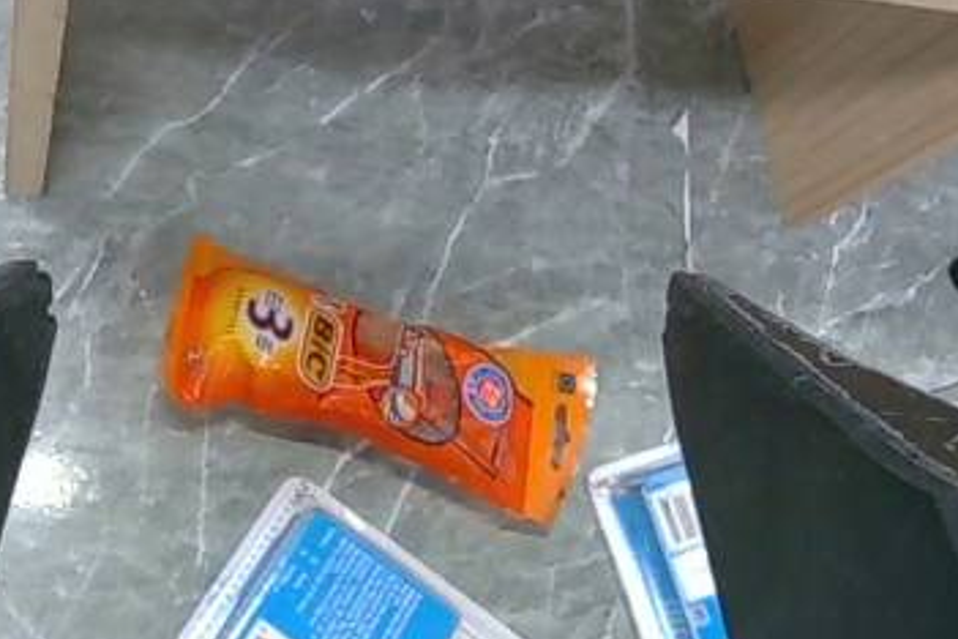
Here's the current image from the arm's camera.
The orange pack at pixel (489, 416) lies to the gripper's right.
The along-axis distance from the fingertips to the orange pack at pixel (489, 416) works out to 11.8 cm.
